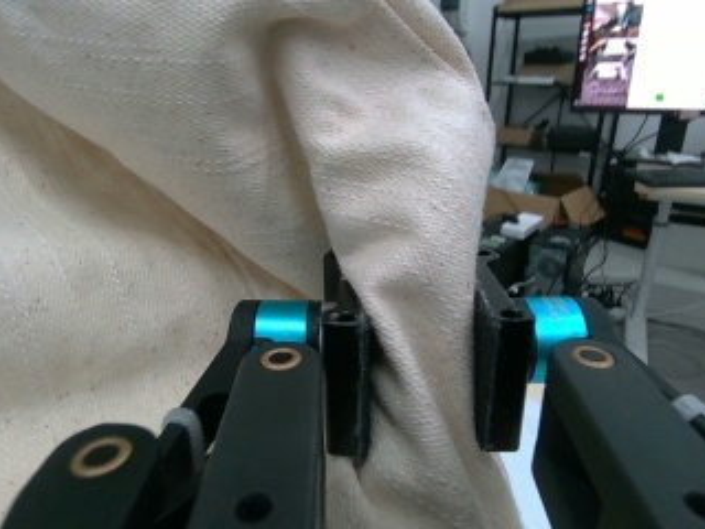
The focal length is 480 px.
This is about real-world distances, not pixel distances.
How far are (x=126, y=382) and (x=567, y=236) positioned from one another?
1843mm

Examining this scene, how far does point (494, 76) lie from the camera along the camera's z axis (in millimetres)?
3195

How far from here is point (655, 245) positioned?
1.637 meters

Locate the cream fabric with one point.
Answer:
(109, 221)

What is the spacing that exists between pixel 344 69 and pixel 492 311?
6.7 cm

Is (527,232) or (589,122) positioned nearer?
(527,232)

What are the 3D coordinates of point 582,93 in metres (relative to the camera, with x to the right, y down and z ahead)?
(0.768, -0.570, 1.582)

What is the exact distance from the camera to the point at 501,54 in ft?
10.459

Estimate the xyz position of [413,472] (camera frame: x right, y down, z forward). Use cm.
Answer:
(1.1, 3.8, 8.8)

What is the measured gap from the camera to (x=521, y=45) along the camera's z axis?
3.128 m

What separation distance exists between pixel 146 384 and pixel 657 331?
2.151m

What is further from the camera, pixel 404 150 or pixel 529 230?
pixel 529 230

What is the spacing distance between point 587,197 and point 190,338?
2.786 m

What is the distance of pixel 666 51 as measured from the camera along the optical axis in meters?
1.407

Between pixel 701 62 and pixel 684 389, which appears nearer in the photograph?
pixel 701 62

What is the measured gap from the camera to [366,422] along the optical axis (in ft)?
0.296

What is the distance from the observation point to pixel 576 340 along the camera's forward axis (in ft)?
0.245

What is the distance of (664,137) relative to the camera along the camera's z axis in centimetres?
156.4
